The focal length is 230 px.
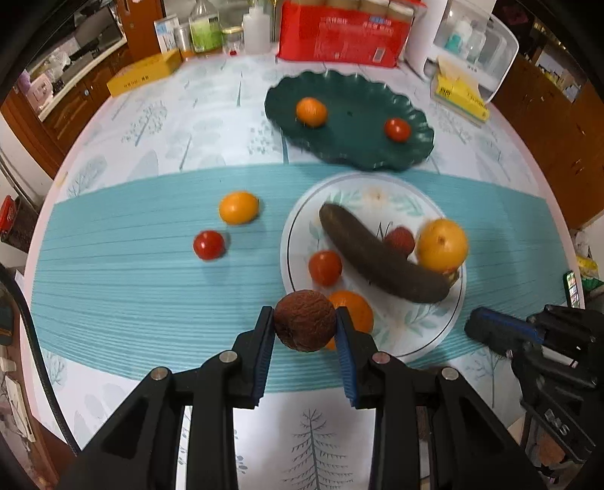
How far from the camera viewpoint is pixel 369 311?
0.528ft

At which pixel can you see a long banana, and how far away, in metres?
(378, 256), 0.179 metres

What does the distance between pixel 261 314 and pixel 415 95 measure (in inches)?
19.63

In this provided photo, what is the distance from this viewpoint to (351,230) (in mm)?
188

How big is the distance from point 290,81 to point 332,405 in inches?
16.28

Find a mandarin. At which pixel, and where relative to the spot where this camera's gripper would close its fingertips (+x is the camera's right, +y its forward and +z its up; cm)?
(357, 309), offset (4.0, 2.8, -0.4)

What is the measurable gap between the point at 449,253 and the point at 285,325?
161mm

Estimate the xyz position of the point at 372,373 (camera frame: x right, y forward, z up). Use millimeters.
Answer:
(25, 72, -42)

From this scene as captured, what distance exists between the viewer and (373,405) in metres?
0.064

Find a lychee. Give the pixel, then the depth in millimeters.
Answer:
(399, 241), 192 millimeters

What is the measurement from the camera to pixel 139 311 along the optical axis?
0.583 feet

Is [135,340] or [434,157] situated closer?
[135,340]

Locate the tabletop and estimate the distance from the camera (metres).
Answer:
[132, 294], 0.183 metres

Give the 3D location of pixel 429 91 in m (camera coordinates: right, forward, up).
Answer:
(0.295, 0.371, 0.377)

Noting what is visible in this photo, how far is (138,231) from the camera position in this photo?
0.206m

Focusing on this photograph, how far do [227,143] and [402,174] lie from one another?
221 mm

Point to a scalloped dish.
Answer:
[351, 151]

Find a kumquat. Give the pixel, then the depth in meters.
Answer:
[239, 207], 0.194 meters

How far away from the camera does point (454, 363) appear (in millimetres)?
177

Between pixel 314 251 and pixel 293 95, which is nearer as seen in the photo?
pixel 314 251

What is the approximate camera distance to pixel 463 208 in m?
0.246

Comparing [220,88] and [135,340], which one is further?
[220,88]

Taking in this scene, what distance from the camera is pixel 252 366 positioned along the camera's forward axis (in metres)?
0.074
